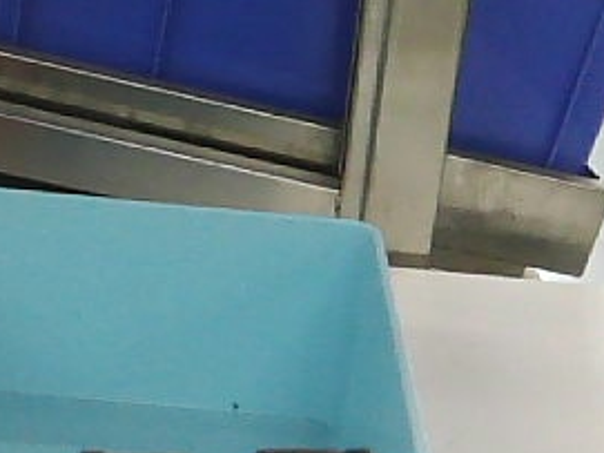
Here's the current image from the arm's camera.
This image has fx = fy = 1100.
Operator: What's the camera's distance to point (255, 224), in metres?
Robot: Around 0.485 metres
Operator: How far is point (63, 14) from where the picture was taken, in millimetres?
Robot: Around 743 millimetres
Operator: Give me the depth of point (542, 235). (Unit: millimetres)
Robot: Around 721 millimetres
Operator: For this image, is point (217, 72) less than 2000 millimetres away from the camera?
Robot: Yes
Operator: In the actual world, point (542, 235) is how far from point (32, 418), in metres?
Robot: Around 0.368 metres
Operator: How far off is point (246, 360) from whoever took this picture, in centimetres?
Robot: Around 50.8 centimetres
